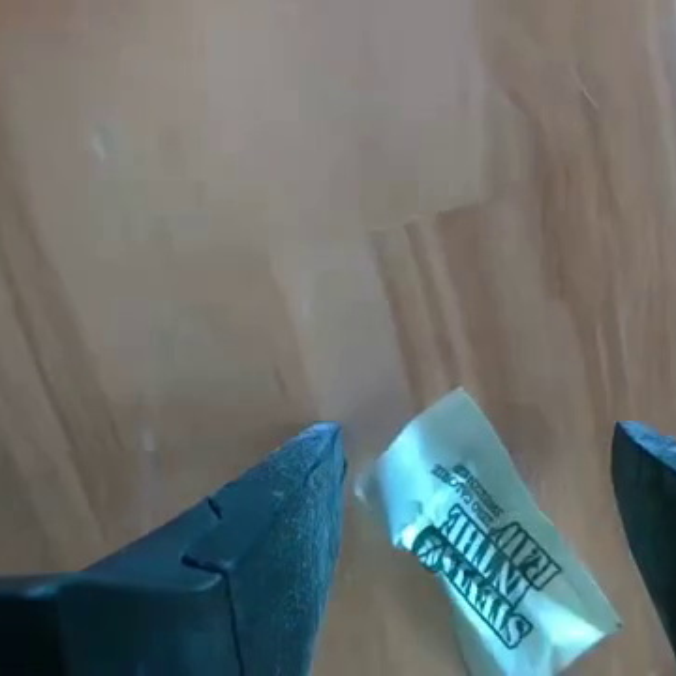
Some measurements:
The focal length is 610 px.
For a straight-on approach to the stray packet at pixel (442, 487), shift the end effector 8 millimeters to the left and 8 millimeters down.
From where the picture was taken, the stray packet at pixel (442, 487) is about 111 millimeters away.
